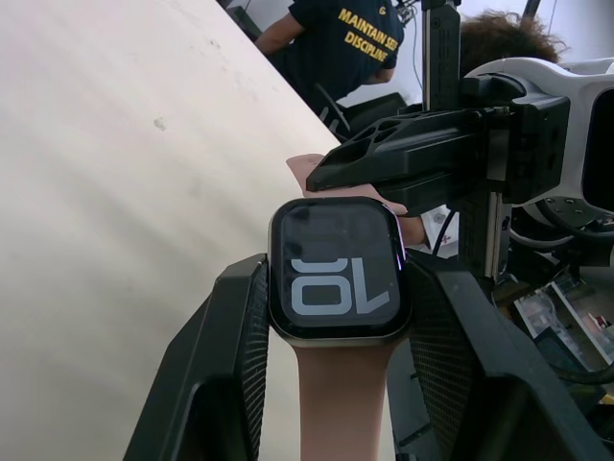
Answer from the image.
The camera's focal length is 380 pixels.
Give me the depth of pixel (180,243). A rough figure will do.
22cm.
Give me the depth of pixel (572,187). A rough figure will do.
14cm.
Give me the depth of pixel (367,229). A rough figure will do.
10cm.
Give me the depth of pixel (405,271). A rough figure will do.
9cm.
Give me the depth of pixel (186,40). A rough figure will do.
40cm.
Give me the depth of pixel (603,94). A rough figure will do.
13cm.
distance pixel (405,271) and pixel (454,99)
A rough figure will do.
8cm.
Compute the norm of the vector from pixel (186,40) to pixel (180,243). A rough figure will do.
28cm.
